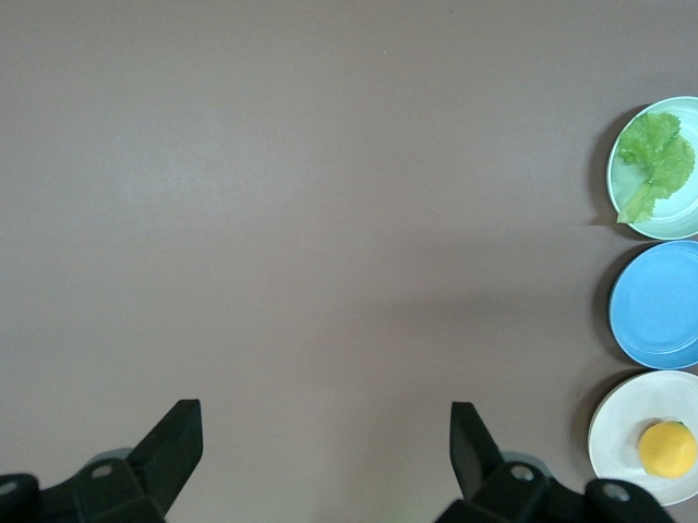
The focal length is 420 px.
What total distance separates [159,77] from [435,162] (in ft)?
1.325

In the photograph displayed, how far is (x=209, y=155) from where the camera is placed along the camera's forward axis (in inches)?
23.58

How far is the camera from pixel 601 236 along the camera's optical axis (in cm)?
63.3

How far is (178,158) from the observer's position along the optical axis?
23.54 inches

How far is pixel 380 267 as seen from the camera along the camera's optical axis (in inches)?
24.79

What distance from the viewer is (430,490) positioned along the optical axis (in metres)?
0.690

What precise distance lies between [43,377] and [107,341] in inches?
4.63

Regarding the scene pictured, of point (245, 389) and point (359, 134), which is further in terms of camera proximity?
point (245, 389)

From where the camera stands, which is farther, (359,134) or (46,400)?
(46,400)

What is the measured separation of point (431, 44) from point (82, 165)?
52.1 cm

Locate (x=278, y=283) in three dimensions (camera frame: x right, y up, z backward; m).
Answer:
(-0.110, -0.026, -0.629)

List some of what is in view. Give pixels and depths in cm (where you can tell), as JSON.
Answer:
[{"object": "lettuce", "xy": [654, 165], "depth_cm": 60.2}, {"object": "lemon", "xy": [666, 448], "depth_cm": 63.3}, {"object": "mint plate", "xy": [683, 217]}, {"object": "empty blue plate", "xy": [654, 305], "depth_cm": 64.5}]

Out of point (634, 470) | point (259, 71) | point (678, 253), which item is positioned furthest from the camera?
point (634, 470)

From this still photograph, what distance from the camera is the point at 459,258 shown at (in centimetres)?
63.1

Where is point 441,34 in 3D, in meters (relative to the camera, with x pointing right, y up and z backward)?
(0.123, 0.323, -0.583)

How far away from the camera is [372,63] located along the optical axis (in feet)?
1.925

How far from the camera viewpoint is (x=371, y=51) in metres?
0.584

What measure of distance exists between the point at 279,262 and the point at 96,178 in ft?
0.938
